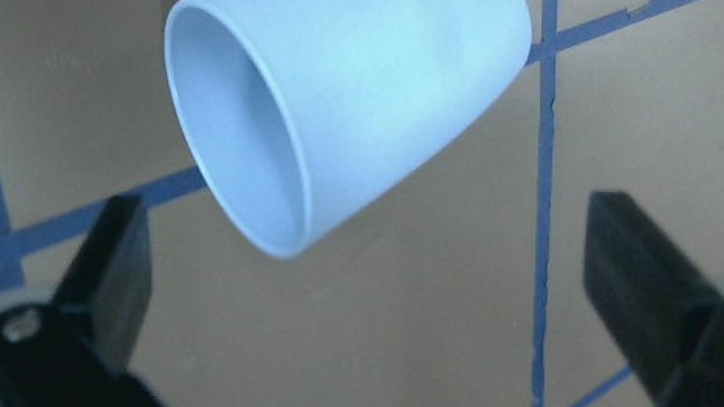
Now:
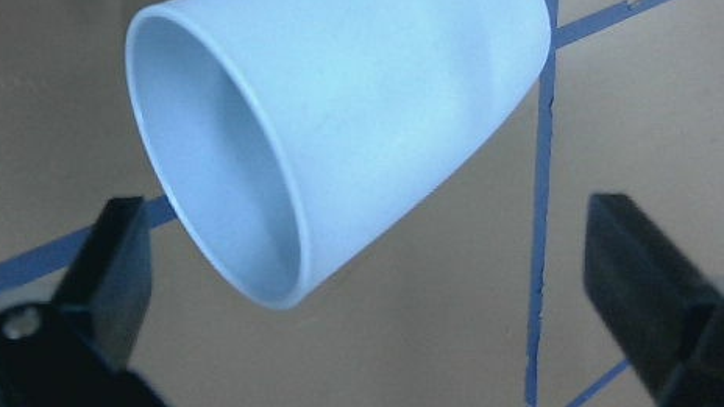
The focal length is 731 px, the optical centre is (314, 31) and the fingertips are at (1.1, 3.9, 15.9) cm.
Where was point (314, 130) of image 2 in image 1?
[319, 107]
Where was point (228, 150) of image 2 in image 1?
[250, 125]
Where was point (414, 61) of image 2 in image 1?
[406, 49]
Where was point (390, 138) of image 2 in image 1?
[384, 113]
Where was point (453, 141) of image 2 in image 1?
[439, 119]
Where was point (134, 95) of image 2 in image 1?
[171, 75]
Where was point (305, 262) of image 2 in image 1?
[307, 217]
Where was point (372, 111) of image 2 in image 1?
[368, 90]
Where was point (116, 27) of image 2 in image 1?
[157, 16]
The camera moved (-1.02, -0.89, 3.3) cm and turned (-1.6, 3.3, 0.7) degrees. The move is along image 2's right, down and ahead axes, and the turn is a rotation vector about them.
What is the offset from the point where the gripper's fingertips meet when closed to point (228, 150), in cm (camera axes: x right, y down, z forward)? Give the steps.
Same point in image 1: (250, 125)
Lens distortion: small
Without the rotation = (250, 125) rotated by (1.6, -3.3, -0.7) degrees = (209, 106)
Parallax in y = 106 − 150 = -44 px
Pixels from centre = 106 − 31 = 75 px
Depth = (focal length × move down − pixels from centre × move ahead) ÷ parallax = (731 × (-0.89) − 75 × 3.3) ÷ (-44) = (-650.59 − 247.5) ÷ (-44) = -898.09 ÷ (-44) = 20.4 cm
Right of the camera = (x − centre x) × depth ÷ focal length = (228 − 314) × 20.4 ÷ 731 = -2.4 cm
Down from the camera = (y − centre y) × depth ÷ focal length = (150 − 31) × 20.4 ÷ 731 = 3.3 cm
From the fingertips = (right, down, depth) − fingertips = (-2.4, 3.3, 20.4) − (1.1, 3.9, 15.9) = (-3.5, -0.6, 4.5) cm
Is that point where the fingertips would close? no
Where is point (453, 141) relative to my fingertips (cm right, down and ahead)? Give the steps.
Same point in image 1: (439, 119)
Lens distortion: small
Without the rotation = (439, 119) rotated by (1.6, -3.3, -0.7) degrees = (397, 96)
Parallax in x = 397 − 453 = -56 px
Pixels from centre = 397 − 314 = 83 px
Depth = (focal length × move right − pixels from centre × move ahead) ÷ parallax = (731 × (-1.02) − 83 × 3.3) ÷ (-56) = (-745.62 − 273.9) ÷ (-56) = -1019.52 ÷ (-56) = 18.2 cm
Right of the camera = (x − centre x) × depth ÷ focal length = (453 − 314) × 18.2 ÷ 731 = 3.5 cm
Down from the camera = (y − centre y) × depth ÷ focal length = (141 − 31) × 18.2 ÷ 731 = 2.7 cm
From the fingertips = (right, down, depth) − fingertips = (3.5, 2.7, 18.2) − (1.1, 3.9, 15.9) = (2.4, -1.2, 2.3) cm
Is that point where the fingertips would close? no
